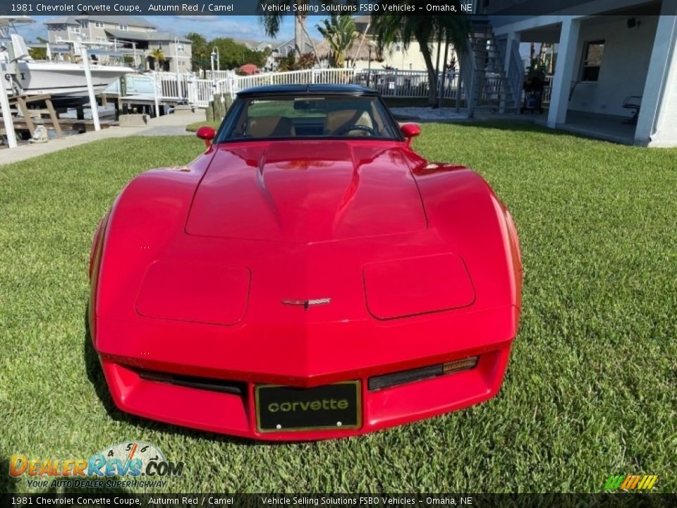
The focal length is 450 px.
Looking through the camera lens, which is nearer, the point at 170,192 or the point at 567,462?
the point at 567,462

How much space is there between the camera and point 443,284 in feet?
5.21

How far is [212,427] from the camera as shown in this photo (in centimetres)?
150

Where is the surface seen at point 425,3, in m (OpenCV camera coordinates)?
(2.95, -8.47, 15.16)

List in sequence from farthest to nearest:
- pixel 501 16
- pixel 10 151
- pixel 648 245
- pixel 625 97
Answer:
pixel 501 16 → pixel 625 97 → pixel 10 151 → pixel 648 245

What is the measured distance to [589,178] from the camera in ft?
19.3

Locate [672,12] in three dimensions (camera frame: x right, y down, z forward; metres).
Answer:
(5.77, -4.17, 7.73)

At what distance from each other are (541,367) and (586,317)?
2.16 ft

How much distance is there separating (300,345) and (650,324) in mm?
2152

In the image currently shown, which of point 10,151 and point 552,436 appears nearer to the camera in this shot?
point 552,436

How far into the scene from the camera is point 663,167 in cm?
652

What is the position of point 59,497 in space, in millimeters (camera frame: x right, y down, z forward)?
(-958, 835, 1537)

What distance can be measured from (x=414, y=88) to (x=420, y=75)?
635 mm

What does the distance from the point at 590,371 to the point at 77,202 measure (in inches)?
201

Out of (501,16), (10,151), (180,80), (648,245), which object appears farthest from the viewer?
(180,80)

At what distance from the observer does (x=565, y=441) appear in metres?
1.72

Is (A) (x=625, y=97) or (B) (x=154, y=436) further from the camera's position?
(A) (x=625, y=97)

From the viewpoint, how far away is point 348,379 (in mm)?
1456

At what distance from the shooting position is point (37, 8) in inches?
481

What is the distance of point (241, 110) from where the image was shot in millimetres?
3230

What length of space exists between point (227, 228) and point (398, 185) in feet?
2.72

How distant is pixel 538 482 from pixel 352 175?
4.85ft

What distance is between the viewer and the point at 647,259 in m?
3.32
